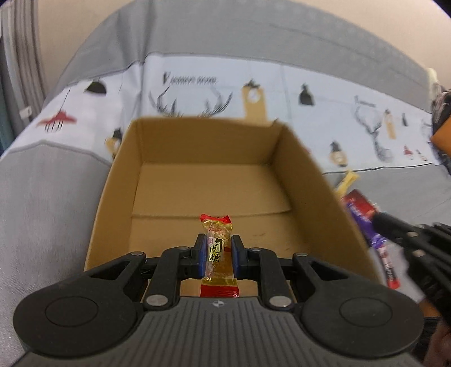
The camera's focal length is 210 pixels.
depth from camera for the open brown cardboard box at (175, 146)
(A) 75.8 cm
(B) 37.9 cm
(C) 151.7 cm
B
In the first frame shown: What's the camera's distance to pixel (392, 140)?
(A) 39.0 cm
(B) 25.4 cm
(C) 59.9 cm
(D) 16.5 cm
C
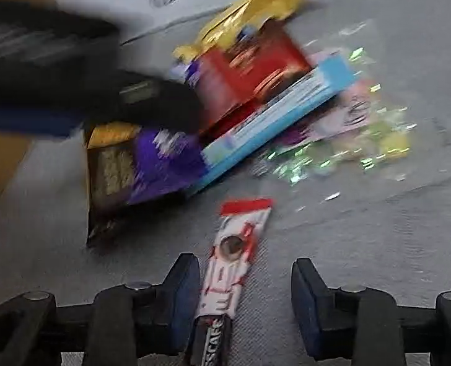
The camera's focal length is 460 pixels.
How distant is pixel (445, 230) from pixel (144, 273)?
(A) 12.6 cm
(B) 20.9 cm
A
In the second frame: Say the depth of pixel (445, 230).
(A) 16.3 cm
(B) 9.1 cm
A
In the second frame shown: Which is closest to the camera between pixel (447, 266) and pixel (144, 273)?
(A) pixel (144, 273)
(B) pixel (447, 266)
B
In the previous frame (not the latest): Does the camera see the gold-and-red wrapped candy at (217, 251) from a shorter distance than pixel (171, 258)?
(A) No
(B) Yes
A
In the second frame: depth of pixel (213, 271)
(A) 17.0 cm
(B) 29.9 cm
A
